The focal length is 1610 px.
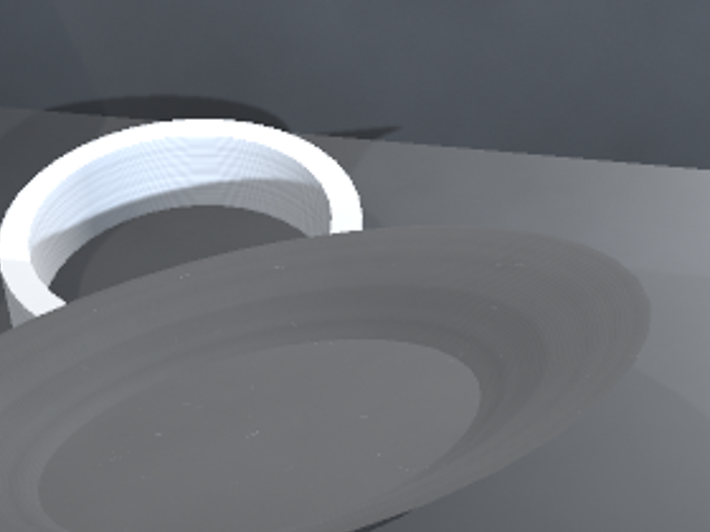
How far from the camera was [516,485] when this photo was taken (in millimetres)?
365

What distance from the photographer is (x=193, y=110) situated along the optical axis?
473 mm

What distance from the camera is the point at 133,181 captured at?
17.17 inches

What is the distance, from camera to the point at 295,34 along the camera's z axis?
44.9 centimetres

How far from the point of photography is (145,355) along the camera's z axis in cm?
36.1
